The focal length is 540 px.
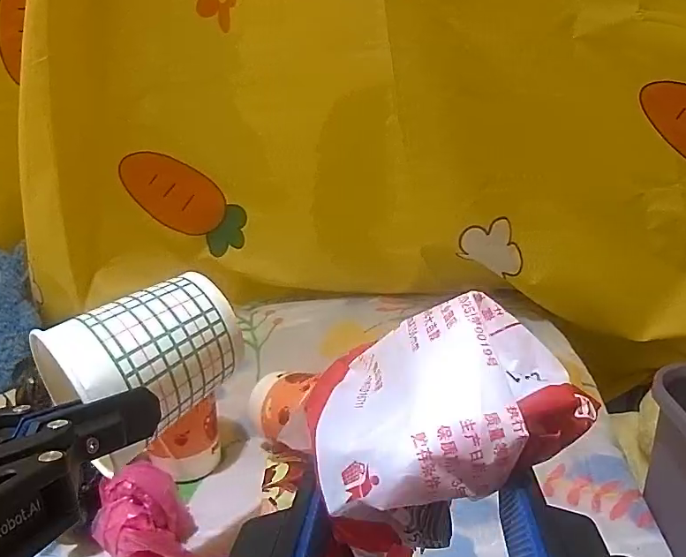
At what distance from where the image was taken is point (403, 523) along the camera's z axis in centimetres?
9.8

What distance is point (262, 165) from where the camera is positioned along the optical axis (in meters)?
0.53

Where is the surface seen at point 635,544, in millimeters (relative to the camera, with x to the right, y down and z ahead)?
(155, 141, 236)

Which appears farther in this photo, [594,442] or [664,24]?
[664,24]

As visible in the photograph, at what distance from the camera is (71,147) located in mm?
504

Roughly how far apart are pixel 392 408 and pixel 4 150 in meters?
0.66

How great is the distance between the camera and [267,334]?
528 millimetres

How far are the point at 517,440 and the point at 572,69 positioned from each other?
465 millimetres

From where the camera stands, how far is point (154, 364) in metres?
0.19

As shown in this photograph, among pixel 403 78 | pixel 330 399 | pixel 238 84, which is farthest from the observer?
pixel 238 84

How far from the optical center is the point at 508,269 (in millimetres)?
463

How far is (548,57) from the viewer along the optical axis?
0.45m

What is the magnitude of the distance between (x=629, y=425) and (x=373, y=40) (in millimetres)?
405

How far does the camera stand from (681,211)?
0.46 meters

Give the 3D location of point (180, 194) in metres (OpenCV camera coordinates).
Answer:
(-0.183, -0.096, 0.591)

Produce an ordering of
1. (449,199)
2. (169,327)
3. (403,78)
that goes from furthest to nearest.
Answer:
(449,199) → (403,78) → (169,327)

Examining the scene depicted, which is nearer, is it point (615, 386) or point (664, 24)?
point (664, 24)

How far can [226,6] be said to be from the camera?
19.34 inches

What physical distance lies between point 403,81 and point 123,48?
0.33m

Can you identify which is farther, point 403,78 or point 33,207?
point 33,207

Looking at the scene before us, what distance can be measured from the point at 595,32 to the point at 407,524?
49.5cm

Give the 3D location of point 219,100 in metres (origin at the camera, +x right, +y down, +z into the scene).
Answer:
(-0.131, -0.185, 0.536)
